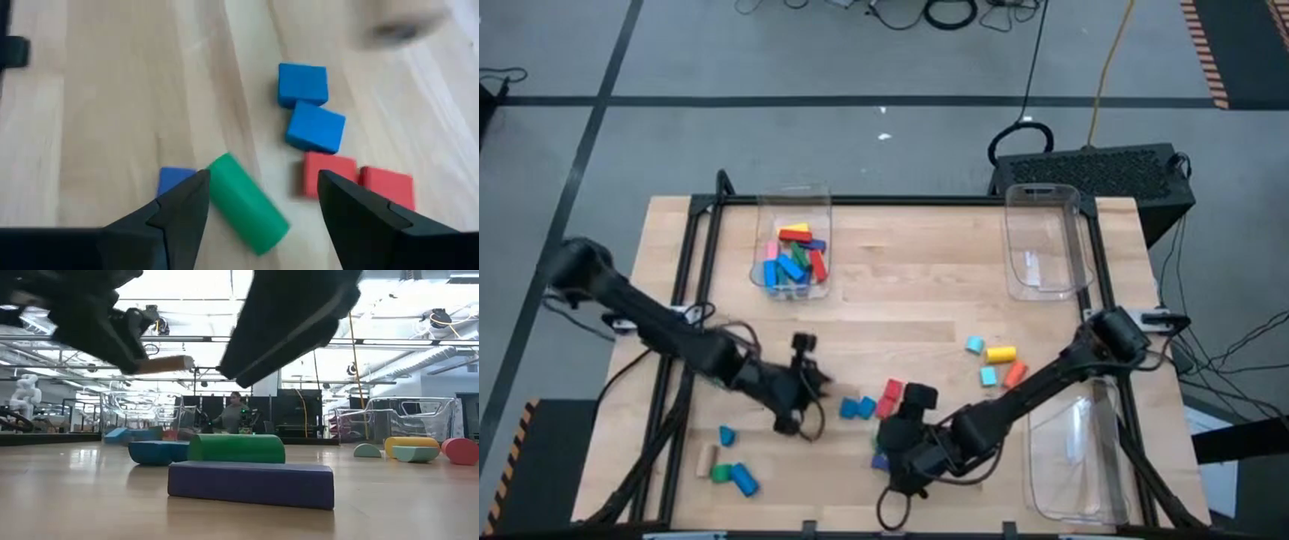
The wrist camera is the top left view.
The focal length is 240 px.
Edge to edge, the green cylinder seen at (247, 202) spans 3 cm.
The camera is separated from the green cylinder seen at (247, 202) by 15 cm.
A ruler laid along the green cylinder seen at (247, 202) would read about 6 cm.
